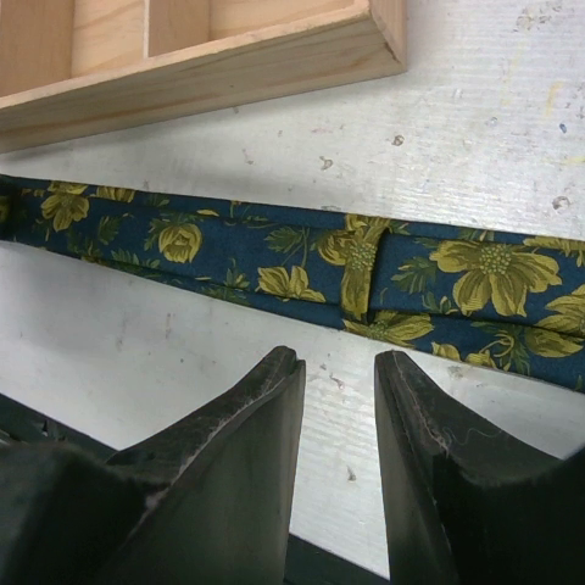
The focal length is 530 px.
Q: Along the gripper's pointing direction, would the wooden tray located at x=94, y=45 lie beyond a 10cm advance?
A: yes
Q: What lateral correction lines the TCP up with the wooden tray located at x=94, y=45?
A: left 15.4cm
